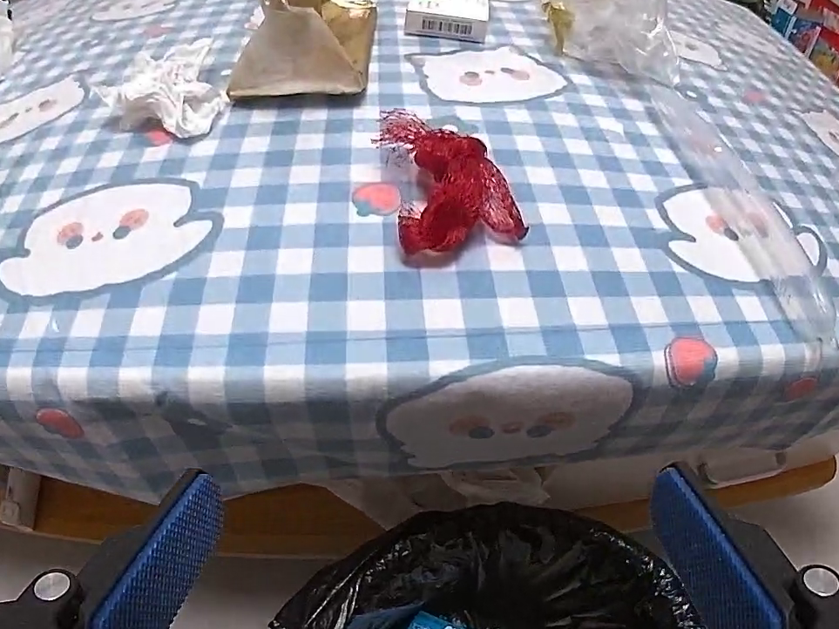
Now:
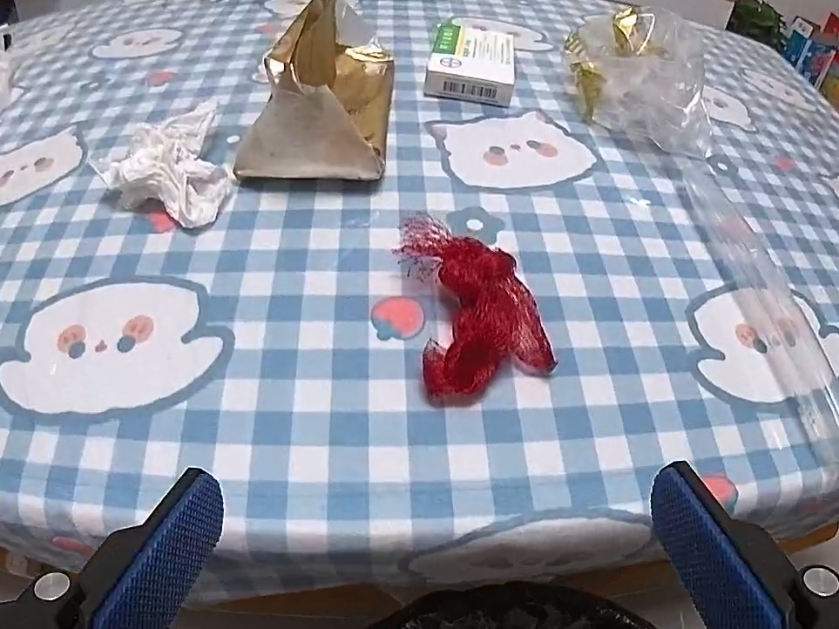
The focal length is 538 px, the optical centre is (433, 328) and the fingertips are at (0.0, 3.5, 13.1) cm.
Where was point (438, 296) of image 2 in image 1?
[415, 181]
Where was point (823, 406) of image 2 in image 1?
[801, 291]
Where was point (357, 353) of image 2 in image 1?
[338, 226]
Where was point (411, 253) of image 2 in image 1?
[389, 142]
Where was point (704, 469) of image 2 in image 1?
[680, 334]
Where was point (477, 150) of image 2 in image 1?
[453, 74]
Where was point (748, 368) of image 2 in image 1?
[721, 252]
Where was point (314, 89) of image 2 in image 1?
[301, 9]
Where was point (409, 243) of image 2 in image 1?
[386, 132]
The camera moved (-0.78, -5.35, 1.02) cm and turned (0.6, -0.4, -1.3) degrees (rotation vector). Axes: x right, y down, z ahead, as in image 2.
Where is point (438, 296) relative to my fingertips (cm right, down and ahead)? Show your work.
Match in image 1: (415, 181)
Lens distortion: small
Without the rotation = (415, 181) rotated by (-0.6, 0.4, 1.3) degrees = (422, 187)
Disparity in y = 187 - 296 = -109 px
Pixels from centre = 187 - 328 = -141 px
Depth = (focal length * move down - pixels from centre * move ahead) / disparity = (538 * (-5.35) - (-141) * 1.02) / (-109) = (-2878.3 - (-143.82)) / (-109) = -2734.48 / (-109) = 25.1 cm
Right of the camera = (x - centre x) * depth / focal length = (438 - 433) * 25.1 / 538 = 0.2 cm
Down from the camera = (y - centre y) * depth / focal length = (296 - 328) * 25.1 / 538 = -1.5 cm
Offset = (right, down, depth) - fingertips = (0.2, -1.5, 25.1) - (0.0, 3.5, 13.1) = (0.2, -5.0, 12.0) cm
Between the fingers? no
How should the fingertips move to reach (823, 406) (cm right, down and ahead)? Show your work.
Match in image 1: (801, 291)
Lens distortion: too large to triangulate
Depth by eye ~ 22.4 cm
Right of the camera ~ 20.4 cm
Down from the camera ~ 4.1 cm
Offset = (right, down, depth) - fingertips = (20.4, 4.1, 22.4) - (0.0, 3.5, 13.1) = (20.4, 0.6, 9.3) cm
Between the fingers? no
